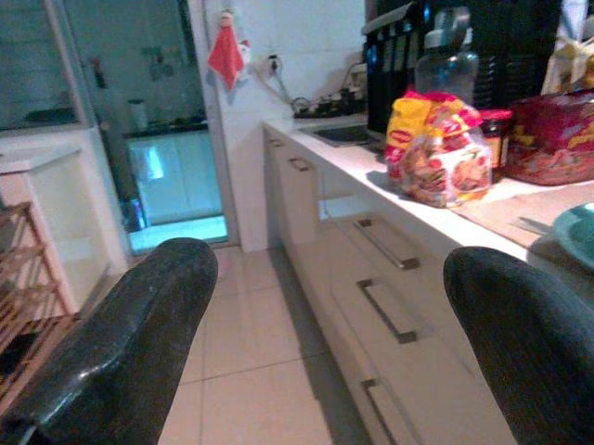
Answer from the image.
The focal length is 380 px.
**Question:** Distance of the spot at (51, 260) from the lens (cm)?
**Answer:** Roughly 143.3 centimetres.

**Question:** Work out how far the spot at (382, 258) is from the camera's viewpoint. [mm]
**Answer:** Roughly 627 millimetres.

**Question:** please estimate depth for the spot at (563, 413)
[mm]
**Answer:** Roughly 60 millimetres.

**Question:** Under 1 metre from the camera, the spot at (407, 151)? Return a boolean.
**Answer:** True

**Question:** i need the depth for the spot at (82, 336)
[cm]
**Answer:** Roughly 6.1 centimetres.

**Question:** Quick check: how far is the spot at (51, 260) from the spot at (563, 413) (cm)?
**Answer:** Roughly 170.0 centimetres.

